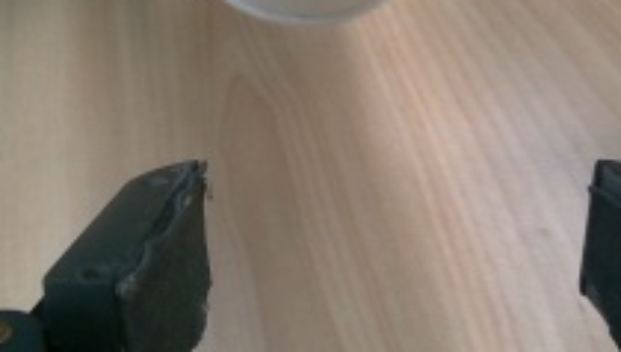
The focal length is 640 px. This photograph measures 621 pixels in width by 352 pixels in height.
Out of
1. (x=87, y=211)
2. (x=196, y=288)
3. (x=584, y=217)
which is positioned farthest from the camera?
(x=87, y=211)

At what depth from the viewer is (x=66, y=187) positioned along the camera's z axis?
0.247 m

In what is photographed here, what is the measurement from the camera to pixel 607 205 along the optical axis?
91 millimetres

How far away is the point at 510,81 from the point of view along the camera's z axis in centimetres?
22.3

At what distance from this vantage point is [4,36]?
302 millimetres

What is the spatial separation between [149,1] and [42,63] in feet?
0.176

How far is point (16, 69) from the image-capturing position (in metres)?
0.289

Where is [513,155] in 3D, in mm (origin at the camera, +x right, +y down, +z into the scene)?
(67, -7, 208)

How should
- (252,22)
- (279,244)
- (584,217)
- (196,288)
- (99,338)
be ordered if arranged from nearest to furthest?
(99,338)
(196,288)
(584,217)
(279,244)
(252,22)

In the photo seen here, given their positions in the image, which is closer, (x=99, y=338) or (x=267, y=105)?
(x=99, y=338)

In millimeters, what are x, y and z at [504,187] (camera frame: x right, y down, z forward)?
(62, 4, 203)

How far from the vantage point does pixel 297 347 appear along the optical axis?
7.58 inches

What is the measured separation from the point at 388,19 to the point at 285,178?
79 millimetres

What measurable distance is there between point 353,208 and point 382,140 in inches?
1.10

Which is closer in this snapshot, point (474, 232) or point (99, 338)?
point (99, 338)

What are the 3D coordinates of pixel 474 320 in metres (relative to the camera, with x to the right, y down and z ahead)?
(0.048, 0.042, 0.183)

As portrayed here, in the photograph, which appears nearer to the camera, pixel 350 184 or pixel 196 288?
pixel 196 288

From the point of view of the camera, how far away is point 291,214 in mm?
217

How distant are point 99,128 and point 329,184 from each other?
101 mm

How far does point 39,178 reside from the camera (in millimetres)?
253

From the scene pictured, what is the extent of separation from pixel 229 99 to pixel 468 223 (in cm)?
10.5

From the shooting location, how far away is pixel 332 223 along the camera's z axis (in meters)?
0.211
